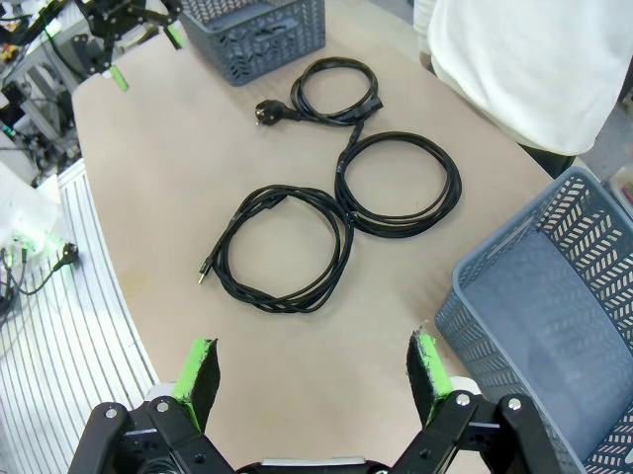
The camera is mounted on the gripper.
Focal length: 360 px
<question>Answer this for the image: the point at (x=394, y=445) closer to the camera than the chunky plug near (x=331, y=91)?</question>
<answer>Yes</answer>
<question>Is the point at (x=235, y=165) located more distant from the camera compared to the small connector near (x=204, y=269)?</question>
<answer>Yes</answer>
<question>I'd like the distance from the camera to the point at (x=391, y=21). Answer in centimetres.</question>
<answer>211.1 cm</answer>
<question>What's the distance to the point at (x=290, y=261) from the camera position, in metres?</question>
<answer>0.433 m</answer>
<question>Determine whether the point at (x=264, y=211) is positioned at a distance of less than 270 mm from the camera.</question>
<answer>No</answer>
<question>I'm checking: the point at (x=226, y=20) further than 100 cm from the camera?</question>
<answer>No</answer>
